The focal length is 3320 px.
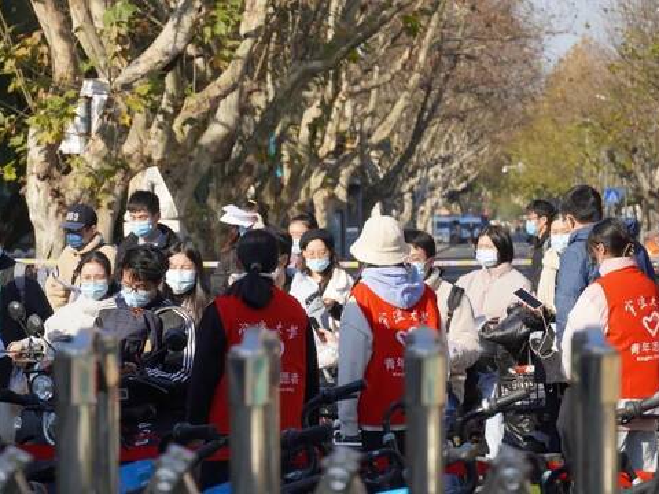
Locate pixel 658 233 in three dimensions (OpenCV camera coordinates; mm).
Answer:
(4056, -161, 41004)

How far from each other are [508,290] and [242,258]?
7.16 m

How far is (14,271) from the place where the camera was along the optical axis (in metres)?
21.1

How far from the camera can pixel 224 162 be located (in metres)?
44.1

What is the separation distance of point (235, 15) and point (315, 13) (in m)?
10.1

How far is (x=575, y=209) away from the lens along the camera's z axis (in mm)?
19373

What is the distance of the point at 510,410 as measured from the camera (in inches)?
492

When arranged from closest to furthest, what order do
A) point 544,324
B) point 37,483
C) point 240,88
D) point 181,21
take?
point 37,483 < point 544,324 < point 181,21 < point 240,88

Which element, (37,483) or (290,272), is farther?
(290,272)

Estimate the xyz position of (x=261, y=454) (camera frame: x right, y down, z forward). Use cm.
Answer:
(-13, 40, 632)

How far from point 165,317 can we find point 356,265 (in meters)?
17.5

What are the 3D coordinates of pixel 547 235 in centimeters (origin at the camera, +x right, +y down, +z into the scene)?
(156, -8, 2387)

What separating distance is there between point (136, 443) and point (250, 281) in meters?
0.80

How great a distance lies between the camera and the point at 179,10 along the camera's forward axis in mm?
29599

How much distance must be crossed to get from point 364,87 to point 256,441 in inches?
2218

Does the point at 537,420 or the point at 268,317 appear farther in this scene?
the point at 537,420

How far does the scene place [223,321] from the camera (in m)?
13.0

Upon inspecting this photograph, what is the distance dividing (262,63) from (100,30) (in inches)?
361

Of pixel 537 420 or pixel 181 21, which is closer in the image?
pixel 537 420

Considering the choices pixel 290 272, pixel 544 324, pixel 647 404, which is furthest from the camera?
pixel 290 272

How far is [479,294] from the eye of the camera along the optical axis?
67.5 feet

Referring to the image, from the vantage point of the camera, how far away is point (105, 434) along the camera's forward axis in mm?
6552

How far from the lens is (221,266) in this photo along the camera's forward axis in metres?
24.3
